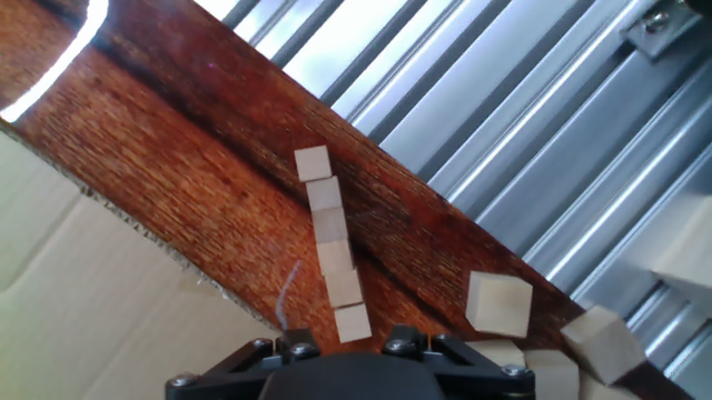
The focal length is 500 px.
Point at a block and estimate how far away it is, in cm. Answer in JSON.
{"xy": [501, 293], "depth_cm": 29.5}
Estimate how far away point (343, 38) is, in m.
0.325
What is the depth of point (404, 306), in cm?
32.4
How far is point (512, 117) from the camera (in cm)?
32.5
